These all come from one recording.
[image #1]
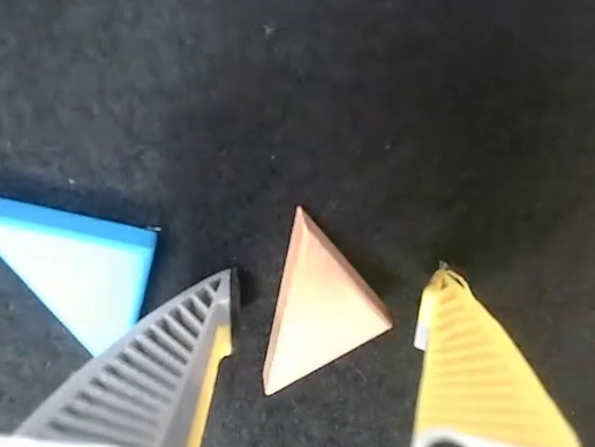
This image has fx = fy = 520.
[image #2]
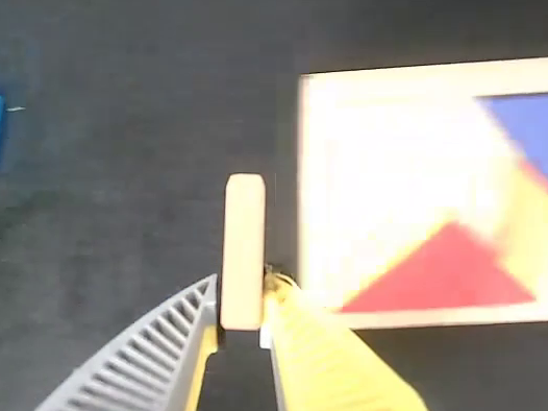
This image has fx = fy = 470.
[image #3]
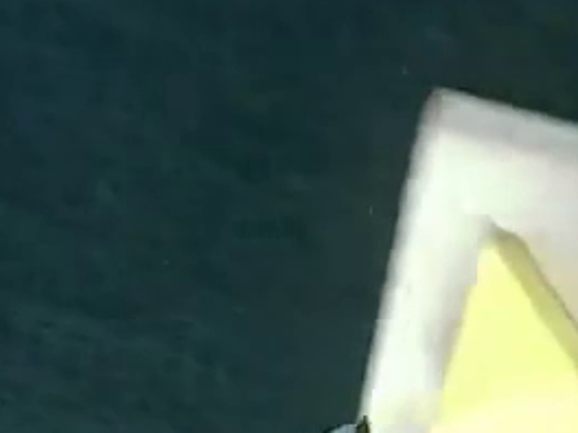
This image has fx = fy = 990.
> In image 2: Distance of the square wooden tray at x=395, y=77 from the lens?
0.177 m
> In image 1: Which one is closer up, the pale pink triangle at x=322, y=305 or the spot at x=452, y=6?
The spot at x=452, y=6
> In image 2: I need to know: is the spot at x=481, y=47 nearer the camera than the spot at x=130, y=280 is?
Yes
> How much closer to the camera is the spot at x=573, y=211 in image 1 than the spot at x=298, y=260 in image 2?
0.106 m
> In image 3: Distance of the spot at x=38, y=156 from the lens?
0.131 m
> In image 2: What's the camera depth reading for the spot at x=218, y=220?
0.208 m
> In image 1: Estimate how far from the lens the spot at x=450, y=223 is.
0.110 m
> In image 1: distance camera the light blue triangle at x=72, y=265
0.098 m
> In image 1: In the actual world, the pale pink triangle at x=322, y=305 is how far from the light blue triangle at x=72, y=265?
0.050 m
